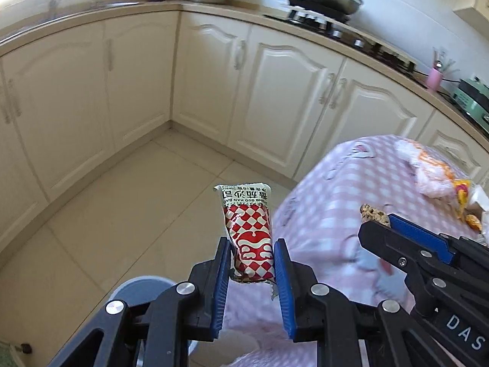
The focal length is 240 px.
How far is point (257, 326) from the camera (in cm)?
31.3
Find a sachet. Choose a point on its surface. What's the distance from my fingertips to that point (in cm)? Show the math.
Where the fingertips would meet: at (250, 248), depth: about 13.1 cm
Sachet: at (248, 233), depth: about 12.9 cm
Ahead = object depth - fingertip depth = 12.9 - 13.1 = -0.2 cm
Right of the fingertips: about -0.1 cm
Down from the fingertips: about -0.9 cm
Total distance = sqrt(ahead^2 + right^2 + down^2) = sqrt((-0.2)^2 + (-0.1)^2 + (-0.9)^2) = 0.9 cm
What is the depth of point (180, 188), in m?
1.106
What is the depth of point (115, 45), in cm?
70.0
